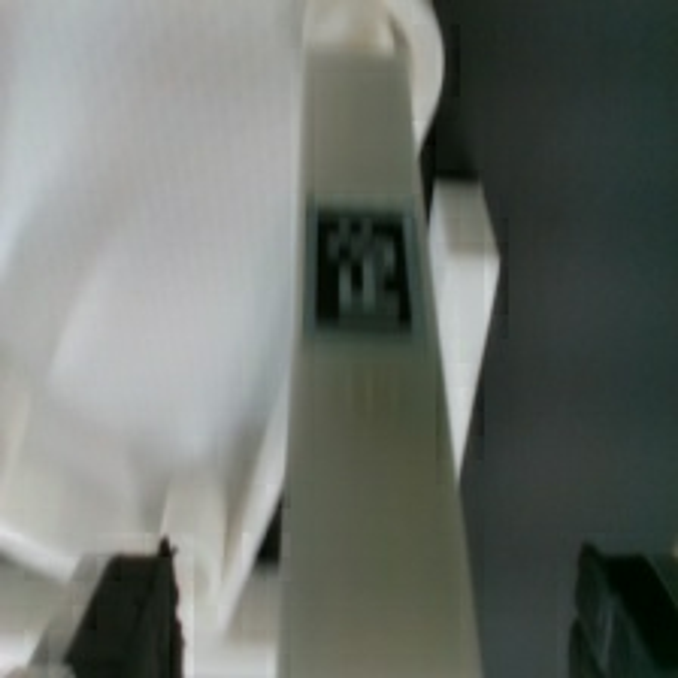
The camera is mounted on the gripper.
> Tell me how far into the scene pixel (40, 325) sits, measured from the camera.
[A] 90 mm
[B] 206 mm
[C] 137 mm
B
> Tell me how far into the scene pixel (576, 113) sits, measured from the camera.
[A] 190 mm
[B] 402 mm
A
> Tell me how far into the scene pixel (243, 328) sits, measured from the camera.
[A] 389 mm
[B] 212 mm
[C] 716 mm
B
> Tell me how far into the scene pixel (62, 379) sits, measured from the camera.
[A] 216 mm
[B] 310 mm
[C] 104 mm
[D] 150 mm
A
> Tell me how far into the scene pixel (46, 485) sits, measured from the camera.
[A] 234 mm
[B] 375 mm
A
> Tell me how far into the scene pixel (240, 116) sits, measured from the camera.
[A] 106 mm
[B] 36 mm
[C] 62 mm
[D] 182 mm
D
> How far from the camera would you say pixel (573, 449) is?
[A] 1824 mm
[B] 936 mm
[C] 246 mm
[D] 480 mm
C
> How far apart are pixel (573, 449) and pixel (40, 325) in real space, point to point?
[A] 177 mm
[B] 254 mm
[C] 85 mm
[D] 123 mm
B
